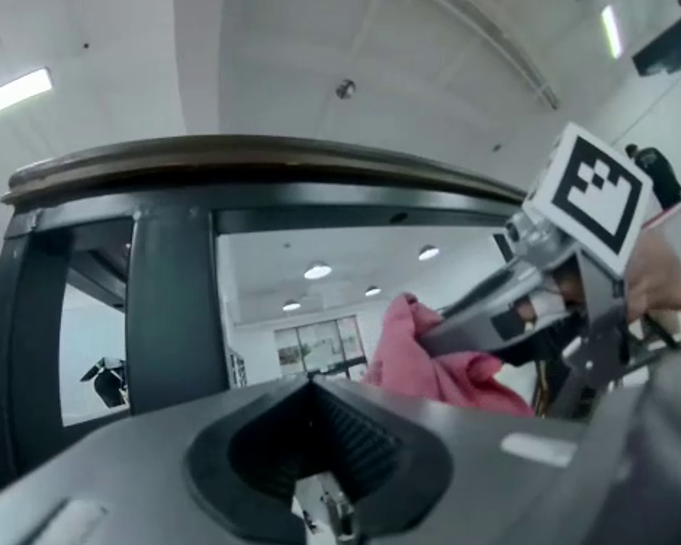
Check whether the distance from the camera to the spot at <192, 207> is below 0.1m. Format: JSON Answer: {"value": false}
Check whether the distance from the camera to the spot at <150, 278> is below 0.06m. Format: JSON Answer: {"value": false}
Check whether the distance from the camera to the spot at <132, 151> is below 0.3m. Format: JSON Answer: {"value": true}
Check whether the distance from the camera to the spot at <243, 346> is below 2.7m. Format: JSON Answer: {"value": false}
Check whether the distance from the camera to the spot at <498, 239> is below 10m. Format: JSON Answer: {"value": true}
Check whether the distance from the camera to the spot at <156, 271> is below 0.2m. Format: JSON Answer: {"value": true}
